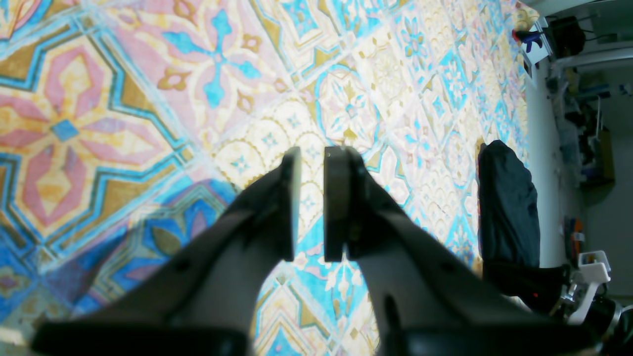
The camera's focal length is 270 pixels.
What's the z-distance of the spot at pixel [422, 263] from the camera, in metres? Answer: 0.063m
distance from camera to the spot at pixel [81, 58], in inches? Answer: 4.9in
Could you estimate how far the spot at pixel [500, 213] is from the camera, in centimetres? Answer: 45.2cm
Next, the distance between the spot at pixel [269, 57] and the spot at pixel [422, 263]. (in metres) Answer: 0.184m
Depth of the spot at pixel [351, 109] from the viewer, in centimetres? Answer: 25.2cm
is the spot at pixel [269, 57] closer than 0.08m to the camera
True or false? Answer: False
